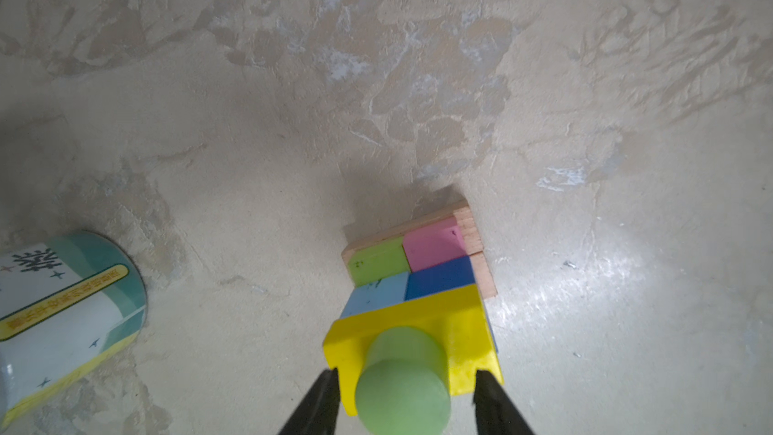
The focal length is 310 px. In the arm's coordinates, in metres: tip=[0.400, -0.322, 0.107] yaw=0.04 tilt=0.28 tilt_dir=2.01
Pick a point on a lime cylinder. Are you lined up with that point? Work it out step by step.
Lime cylinder: at (402, 389)
Going straight down, the gripper lands at: (404, 357)
Offset right in the picture ≈ 0.000 m
Offset up in the picture ≈ -0.008 m
Picture right, in the arm's axes = (cos(yaw), sin(yaw)) = (cos(0.04), sin(0.04)) = (0.999, 0.040)
Picture up, in the arm's axes = (-sin(yaw), cos(yaw)) = (-0.040, 0.999)
Move = offset right × picture right + offset up × picture up = 0.000 × (0.999, 0.040) + (-0.008) × (-0.040, 0.999) = (0.000, -0.008) m
New position = tip + move = (0.400, -0.322) + (0.000, -0.008) = (0.400, -0.330) m
Length of the move = √(0.000² + (-0.008)²) = 0.008 m
Lined up (within 0.02 m)? 0.008 < 0.02, so yes
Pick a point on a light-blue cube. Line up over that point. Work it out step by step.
Light-blue cube: at (377, 299)
Going straight down, the gripper lands at: (404, 357)
Offset right in the picture ≈ -0.016 m
Offset up in the picture ≈ -0.004 m
Picture right, in the arm's axes = (cos(yaw), sin(yaw)) = (cos(0.04), sin(0.04)) = (0.999, 0.040)
Picture up, in the arm's axes = (-sin(yaw), cos(yaw)) = (-0.040, 0.999)
Move = offset right × picture right + offset up × picture up = -0.016 × (0.999, 0.040) + (-0.004) × (-0.040, 0.999) = (-0.016, -0.005) m
New position = tip + move = (0.400, -0.322) + (-0.016, -0.005) = (0.384, -0.327) m
Length of the move = √((-0.016)² + (-0.005)²) = 0.017 m
Lined up already (within 0.02 m)? 0.017 < 0.02, so yes
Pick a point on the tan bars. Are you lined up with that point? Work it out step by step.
Tan bars: at (470, 228)
Going straight down, the gripper lands at: (404, 357)
Offset right in the picture ≈ 0.027 m
Offset up in the picture ≈ 0.015 m
Picture right, in the arm's axes = (cos(yaw), sin(yaw)) = (cos(0.04), sin(0.04)) = (0.999, 0.040)
Picture up, in the arm's axes = (-sin(yaw), cos(yaw)) = (-0.040, 0.999)
Move = offset right × picture right + offset up × picture up = 0.027 × (0.999, 0.040) + 0.015 × (-0.040, 0.999) = (0.026, 0.016) m
New position = tip + move = (0.400, -0.322) + (0.026, 0.016) = (0.426, -0.306) m
Length of the move = √(0.026² + 0.016²) = 0.031 m
Lined up (within 0.02 m)? 0.031 ≥ 0.02, so no
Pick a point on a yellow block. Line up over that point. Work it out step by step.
Yellow block: at (464, 327)
Going straight down, the gripper lands at: (404, 357)
Offset right in the picture ≈ 0.019 m
Offset up in the picture ≈ 0.002 m
Picture right, in the arm's axes = (cos(yaw), sin(yaw)) = (cos(0.04), sin(0.04)) = (0.999, 0.040)
Picture up, in the arm's axes = (-sin(yaw), cos(yaw)) = (-0.040, 0.999)
Move = offset right × picture right + offset up × picture up = 0.019 × (0.999, 0.040) + 0.002 × (-0.040, 0.999) = (0.019, 0.003) m
New position = tip + move = (0.400, -0.322) + (0.019, 0.003) = (0.419, -0.319) m
Length of the move = √(0.019² + 0.003²) = 0.019 m
Lined up already (within 0.02 m)? 0.019 < 0.02, so yes
